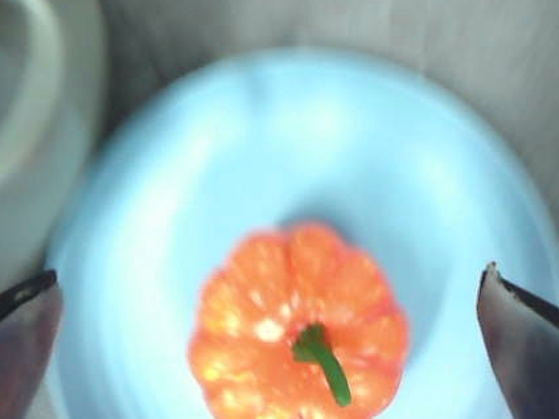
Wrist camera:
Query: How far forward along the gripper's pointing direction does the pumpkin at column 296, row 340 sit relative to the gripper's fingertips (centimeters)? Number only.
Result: 4.6
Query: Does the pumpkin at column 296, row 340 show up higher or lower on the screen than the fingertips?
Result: lower
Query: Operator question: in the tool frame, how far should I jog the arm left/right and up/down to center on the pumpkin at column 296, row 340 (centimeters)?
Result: 0.8 to the right, then 4.9 down
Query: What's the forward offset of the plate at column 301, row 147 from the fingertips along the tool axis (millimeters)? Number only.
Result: 135
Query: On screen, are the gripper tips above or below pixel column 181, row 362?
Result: above
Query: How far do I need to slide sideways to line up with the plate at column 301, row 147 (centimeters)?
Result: 1.4 to the right
